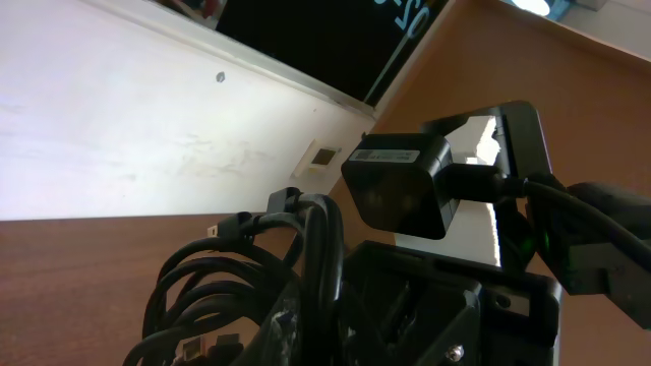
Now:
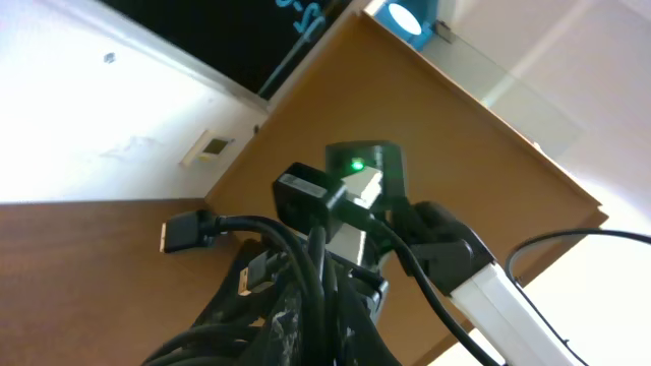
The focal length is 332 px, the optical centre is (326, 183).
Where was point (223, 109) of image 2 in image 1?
[328, 118]
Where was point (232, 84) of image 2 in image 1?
[336, 93]
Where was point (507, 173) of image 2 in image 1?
out of view
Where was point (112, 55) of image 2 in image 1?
[222, 74]
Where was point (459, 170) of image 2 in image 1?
[627, 158]
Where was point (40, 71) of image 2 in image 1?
[167, 97]
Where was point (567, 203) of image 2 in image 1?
out of view
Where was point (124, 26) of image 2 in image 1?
[231, 47]
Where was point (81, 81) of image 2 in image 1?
[199, 102]
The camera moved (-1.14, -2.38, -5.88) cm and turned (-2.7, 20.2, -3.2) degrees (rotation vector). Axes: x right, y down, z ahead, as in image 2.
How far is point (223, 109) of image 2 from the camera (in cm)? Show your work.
Match in image 1: (328, 118)
Lens distortion: small
Without the rotation = (328, 118) rotated by (2.7, -20.2, 3.2) degrees = (210, 94)
Shift in y = 94 - 109 = -15 px
Pixels from centre = 94 - 183 = -89 px
Depth = (focal length * move down - pixels from centre * move ahead) / shift = (332 * (-2.38) - (-89) * (-5.88)) / (-15) = (-790.16 - 523.32) / (-15) = -1313.48 / (-15) = 87.6 cm
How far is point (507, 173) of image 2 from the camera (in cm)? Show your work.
Match in image 1: out of view, so can't triangulate
Estimated depth: about 86.8 cm
